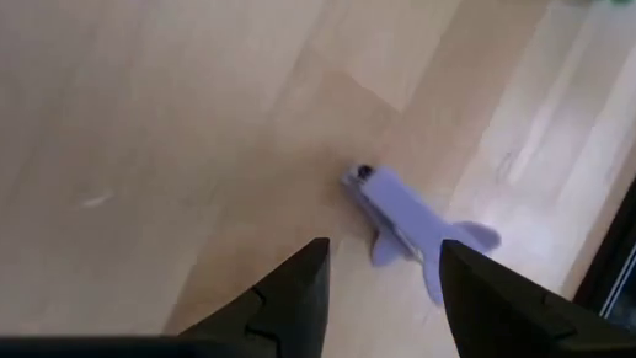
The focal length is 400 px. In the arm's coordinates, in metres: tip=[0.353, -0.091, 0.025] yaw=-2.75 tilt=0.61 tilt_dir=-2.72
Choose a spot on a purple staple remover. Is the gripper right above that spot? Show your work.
Purple staple remover: at (410, 220)
Where the gripper would land: (321, 215)
Offset right in the picture: about 0.019 m
Offset up in the picture: about 0.002 m
Picture right, in the arm's axes = (cos(yaw), sin(yaw)) = (cos(-2.75), sin(-2.75)) = (-0.924, -0.382)
Picture up, in the arm's axes = (-sin(yaw), cos(yaw)) = (0.382, -0.924)
Move = offset right * picture right + offset up * picture up = 0.019 * (-0.924, -0.382) + 0.002 * (0.382, -0.924) = (-0.017, -0.009) m
New position = tip + move = (0.353, -0.091) + (-0.017, -0.009) = (0.336, -0.100) m
Distance to move = sqrt((-0.017)^2 + (-0.009)^2) = 0.019 m
Lined up (within 0.02 m)? 0.019 < 0.02, so yes
